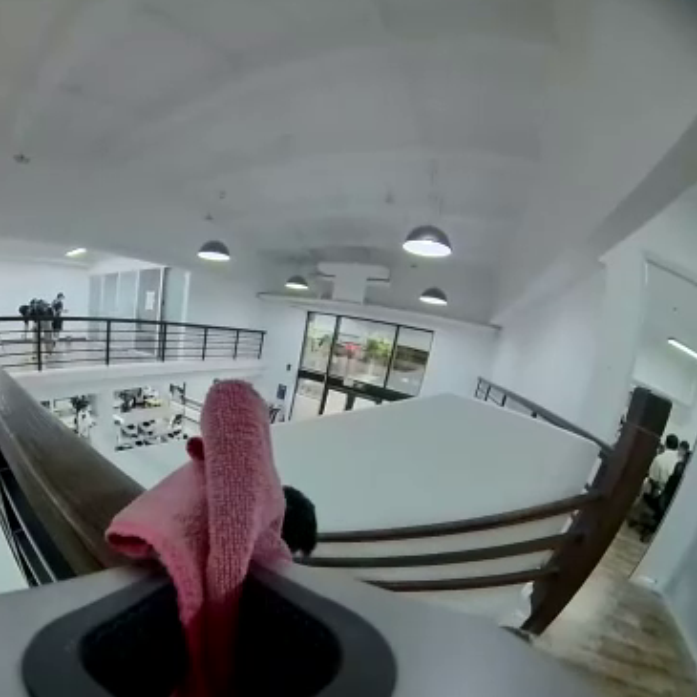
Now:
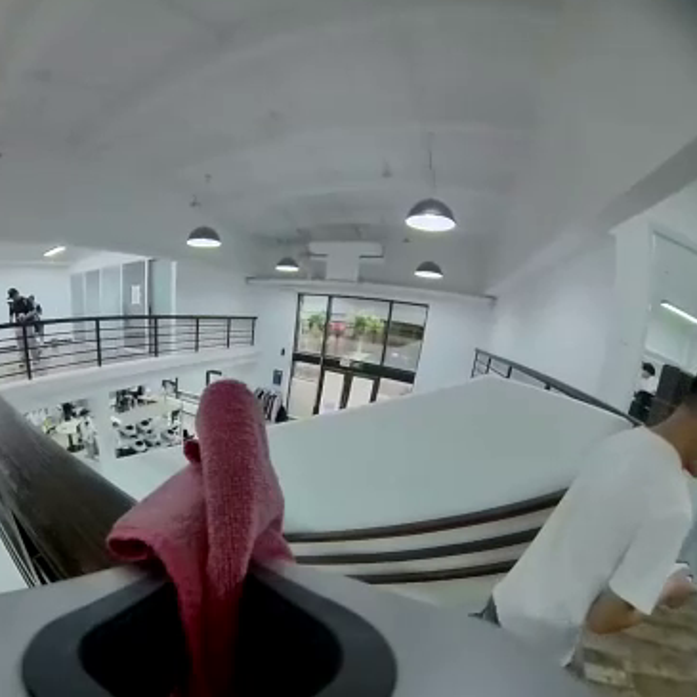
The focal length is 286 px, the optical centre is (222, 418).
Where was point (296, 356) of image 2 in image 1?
[302, 372]
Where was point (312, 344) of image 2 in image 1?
[318, 362]
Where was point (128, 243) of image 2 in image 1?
[144, 250]
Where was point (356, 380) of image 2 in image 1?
[358, 401]
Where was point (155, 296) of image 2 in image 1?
[168, 304]
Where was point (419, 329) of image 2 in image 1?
[423, 354]
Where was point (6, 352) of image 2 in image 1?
[20, 343]
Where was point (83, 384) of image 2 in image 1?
[92, 381]
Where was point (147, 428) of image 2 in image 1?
[149, 429]
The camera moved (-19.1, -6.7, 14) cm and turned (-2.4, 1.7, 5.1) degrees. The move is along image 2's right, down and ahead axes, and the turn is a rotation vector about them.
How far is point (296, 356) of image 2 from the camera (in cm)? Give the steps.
Same point in image 1: (302, 372)
Lens distortion: small
With the camera's turn undone = (302, 372) rotated by (2.4, -1.7, -5.1) degrees = (289, 353)
Parallax in x = 289 − 296 = -7 px, too small to triangulate
Estimated depth ≈ 752.1 cm
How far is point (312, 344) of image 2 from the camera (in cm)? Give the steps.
Same point in image 1: (318, 362)
Lens distortion: small
With the camera's turn undone = (318, 362) rotated by (2.4, -1.7, -5.1) degrees = (304, 342)
Parallax in x = 304 − 312 = -8 px, too small to triangulate
Estimated depth ≈ 716.8 cm
